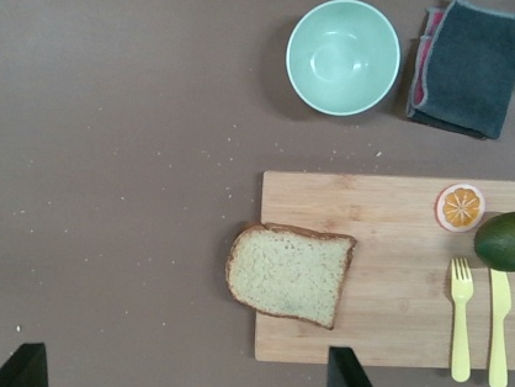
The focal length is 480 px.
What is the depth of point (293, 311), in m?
0.568
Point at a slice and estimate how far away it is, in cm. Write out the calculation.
Position in the image: (285, 269)
Edge pixels: (229, 256), (343, 283)
Apparent size = sqrt((343 - 229)^2 + (283 - 256)^2) = 117 px
Real size ≈ 13.9 cm
Distance from the camera = focal length * real size / apparent size = 480 * 13.9 / 117 = 57.0 cm
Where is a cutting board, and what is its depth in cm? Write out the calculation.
Position in the image: (394, 318)
Edge pixels: (393, 365), (402, 178)
Apparent size = sqrt((402 - 393)^2 + (365 - 178)^2) = 187 px
Real size ≈ 23.6 cm
Distance from the camera = focal length * real size / apparent size = 480 * 23.6 / 187 = 60.6 cm
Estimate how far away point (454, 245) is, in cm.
56.8
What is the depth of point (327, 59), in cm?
54.2
